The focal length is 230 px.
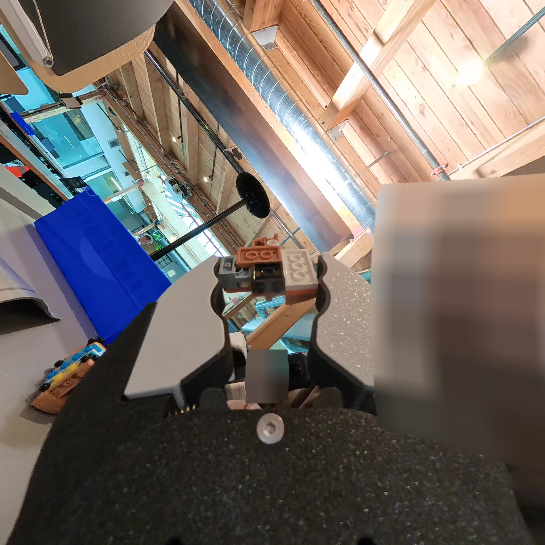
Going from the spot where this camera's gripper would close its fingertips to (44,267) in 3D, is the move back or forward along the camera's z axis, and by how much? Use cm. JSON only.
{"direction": "forward", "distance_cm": 14.3}

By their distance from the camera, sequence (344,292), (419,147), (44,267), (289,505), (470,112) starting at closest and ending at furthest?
(289,505) < (344,292) < (44,267) < (419,147) < (470,112)

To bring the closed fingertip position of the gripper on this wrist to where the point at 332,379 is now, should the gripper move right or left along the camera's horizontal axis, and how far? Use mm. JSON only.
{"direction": "right", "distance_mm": 19}

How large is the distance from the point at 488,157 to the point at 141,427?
2552 millimetres

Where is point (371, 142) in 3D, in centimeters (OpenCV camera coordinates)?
(107.4, -140.3, 247.7)

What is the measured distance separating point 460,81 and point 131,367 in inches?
104.98

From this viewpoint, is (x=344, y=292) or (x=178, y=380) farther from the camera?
(x=344, y=292)

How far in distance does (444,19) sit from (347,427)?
105.66 inches

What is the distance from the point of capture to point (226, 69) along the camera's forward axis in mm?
2565

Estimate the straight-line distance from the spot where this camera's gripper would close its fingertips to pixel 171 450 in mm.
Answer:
110

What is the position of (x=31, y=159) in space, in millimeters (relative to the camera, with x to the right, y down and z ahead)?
(-1826, -856, 1730)

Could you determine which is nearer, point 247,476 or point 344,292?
point 247,476

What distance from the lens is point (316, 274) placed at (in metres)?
0.11

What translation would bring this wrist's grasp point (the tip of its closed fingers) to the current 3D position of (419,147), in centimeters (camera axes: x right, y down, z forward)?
(108.4, -91.1, 153.9)

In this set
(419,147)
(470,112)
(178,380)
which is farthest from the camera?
(470,112)

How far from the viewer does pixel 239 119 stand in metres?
2.61

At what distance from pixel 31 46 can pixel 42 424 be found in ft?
1.47

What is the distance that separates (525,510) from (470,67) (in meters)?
2.54

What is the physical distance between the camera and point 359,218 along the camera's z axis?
2158mm

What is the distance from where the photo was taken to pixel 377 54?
66.03 inches

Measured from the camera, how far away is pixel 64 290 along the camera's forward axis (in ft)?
0.95

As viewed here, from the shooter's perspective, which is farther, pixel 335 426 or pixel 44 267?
pixel 44 267

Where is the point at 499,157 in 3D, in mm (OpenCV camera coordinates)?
(1533, -774, 1544)

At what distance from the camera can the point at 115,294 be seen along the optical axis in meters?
0.30

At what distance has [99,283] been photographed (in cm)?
31.4

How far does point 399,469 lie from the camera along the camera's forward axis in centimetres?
4.4

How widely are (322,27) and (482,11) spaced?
1279 millimetres
